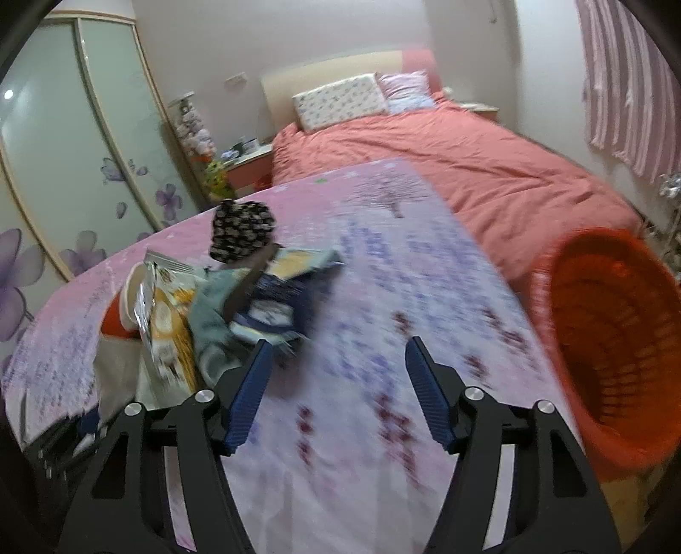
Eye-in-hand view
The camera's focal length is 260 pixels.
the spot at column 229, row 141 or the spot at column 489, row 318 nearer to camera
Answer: spot at column 489, row 318
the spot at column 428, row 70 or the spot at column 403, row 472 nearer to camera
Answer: spot at column 403, row 472
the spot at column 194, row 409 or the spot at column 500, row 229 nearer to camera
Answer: spot at column 194, row 409
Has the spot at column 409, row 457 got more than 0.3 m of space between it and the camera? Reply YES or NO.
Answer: NO
